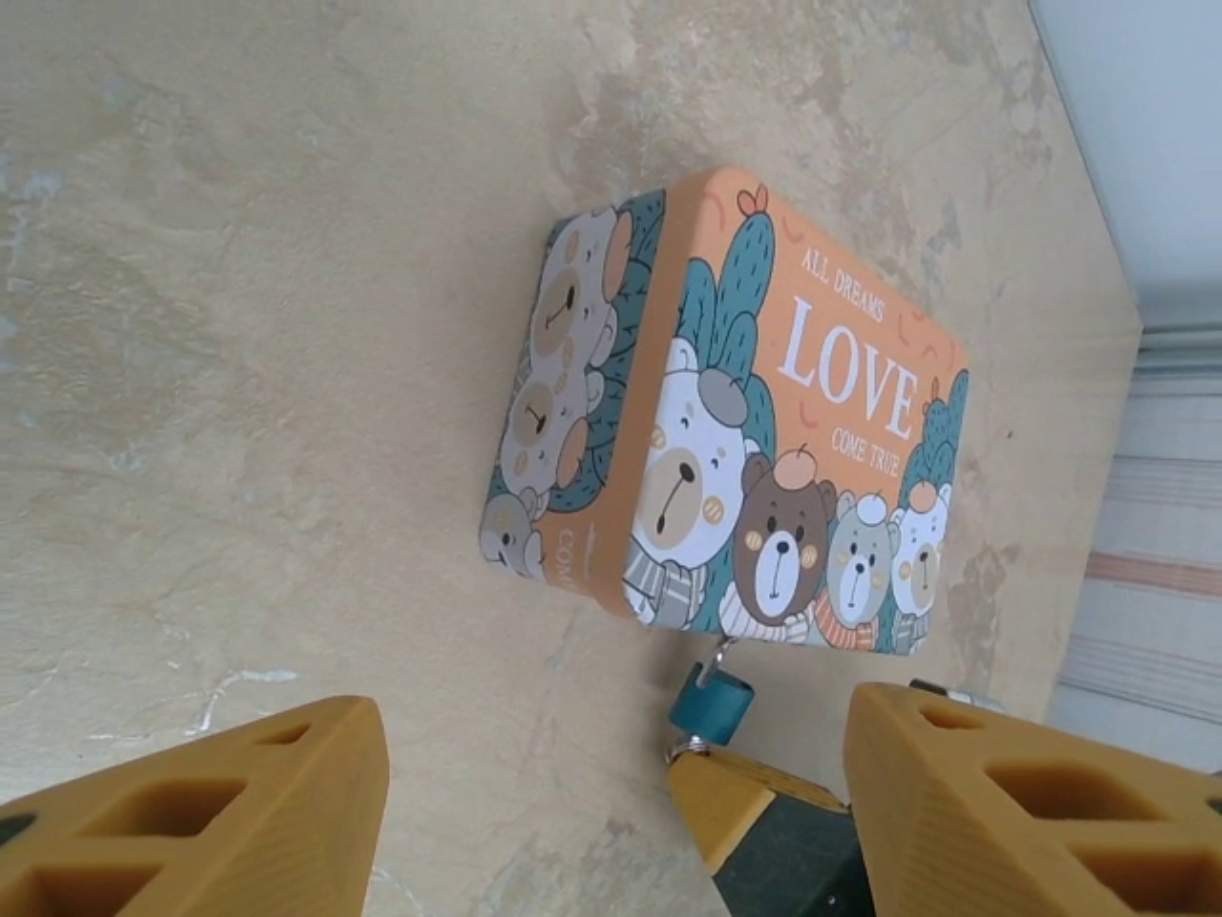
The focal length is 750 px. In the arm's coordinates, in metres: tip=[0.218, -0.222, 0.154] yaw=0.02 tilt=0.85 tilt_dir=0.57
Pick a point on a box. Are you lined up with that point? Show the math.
Box: at (850, 363)
Going straight down, the gripper lands at: (244, 569)
Gap right in the image ≈ 0.169 m
Gap up in the image ≈ 0.058 m
Image right, in the arm's axes = (cos(yaw), sin(yaw)) = (cos(0.02), sin(0.02)) = (1.000, 0.020)
Image up, in the arm's axes = (-sin(yaw), cos(yaw)) = (-0.020, 1.000)
Move = gap right × image right + gap up × image up = 0.169 × (1.000, 0.020) + 0.058 × (-0.020, 1.000) = (0.168, 0.061) m
Target = tip + move = (0.218, -0.222) + (0.168, 0.061) = (0.386, -0.161) m
Distance to move = √(0.168² + 0.061²) = 0.179 m
Lined up (within 0.02 m)? 0.179 ≥ 0.02, so no
